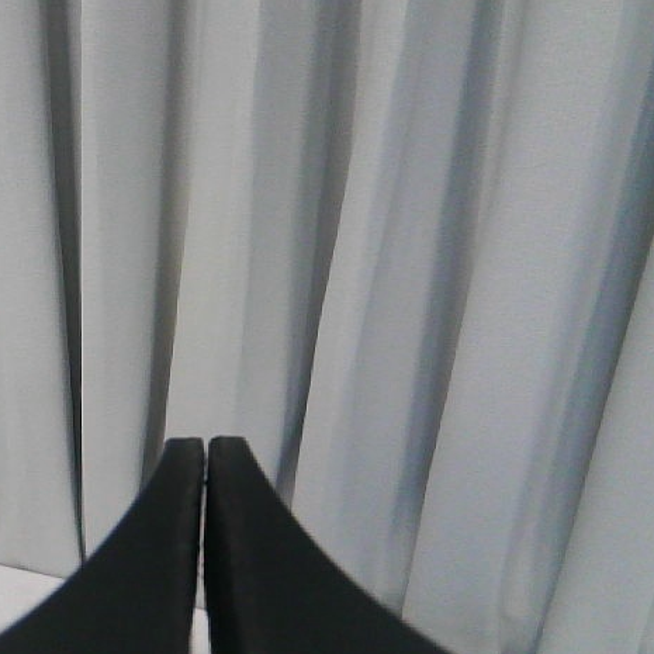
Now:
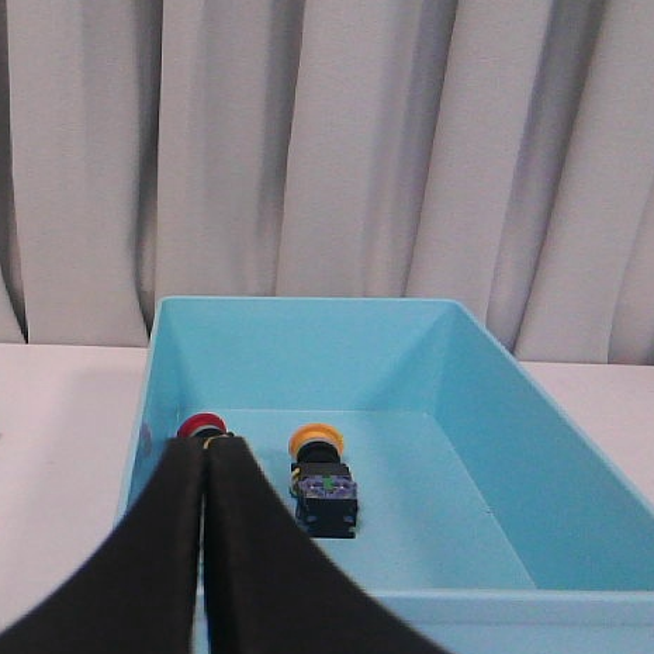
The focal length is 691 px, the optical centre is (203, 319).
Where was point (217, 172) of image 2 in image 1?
[354, 485]
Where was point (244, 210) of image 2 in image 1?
[378, 519]
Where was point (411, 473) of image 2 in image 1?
out of view
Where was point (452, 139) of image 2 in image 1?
[602, 494]
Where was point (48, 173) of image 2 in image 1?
hidden
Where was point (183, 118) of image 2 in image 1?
[326, 441]
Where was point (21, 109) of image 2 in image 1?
[178, 412]
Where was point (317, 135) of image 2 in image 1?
[458, 472]
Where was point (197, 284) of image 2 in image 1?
hidden
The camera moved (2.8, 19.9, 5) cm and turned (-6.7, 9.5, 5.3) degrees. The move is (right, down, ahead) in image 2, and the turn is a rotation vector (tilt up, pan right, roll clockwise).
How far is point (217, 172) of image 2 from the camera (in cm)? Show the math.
Same point in image 1: (354, 485)
Lens distortion: small
Corrected for the turn = (354, 485) rotated by (6.7, -9.5, -5.3) degrees = (246, 390)
Shift in y = 390 − 172 = 218 px
Pixels from centre = 390 − 319 = 71 px
Depth = (focal length × move down − pixels from centre × move ahead) ÷ shift = (691 × 19.9 − 71 × 5) ÷ 218 = (13750.9 − 355) ÷ 218 = 13395.9 ÷ 218 = 61.4 cm
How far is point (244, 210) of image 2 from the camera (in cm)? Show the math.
Same point in image 1: (378, 519)
Lens distortion: small
Corrected for the turn = (378, 519) rotated by (6.7, -9.5, -5.3) degrees = (270, 419)
Shift in y = 419 − 210 = 209 px
Pixels from centre = 419 − 319 = 100 px
Depth = (focal length × move down − pixels from centre × move ahead) ÷ shift = (691 × 19.9 − 100 × 5) ÷ 209 = (13750.9 − 500) ÷ 209 = 13250.9 ÷ 209 = 63.4 cm
